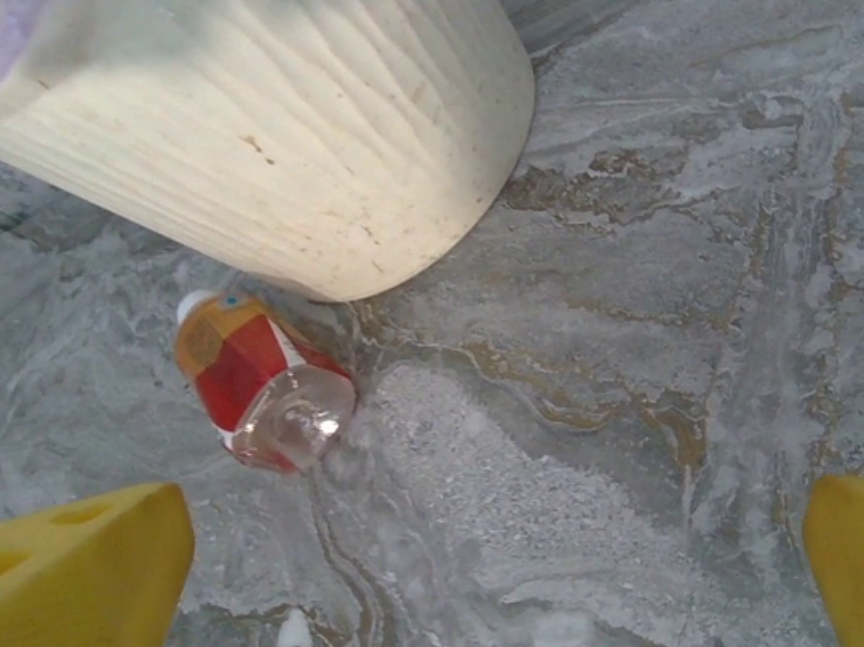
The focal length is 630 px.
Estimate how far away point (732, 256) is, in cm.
25.9
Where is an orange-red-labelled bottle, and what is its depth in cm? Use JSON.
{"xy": [275, 395], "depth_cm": 28.0}
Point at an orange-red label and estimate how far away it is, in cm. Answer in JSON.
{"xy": [232, 345], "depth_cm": 30.3}
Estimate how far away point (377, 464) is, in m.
0.30
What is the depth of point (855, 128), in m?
0.26
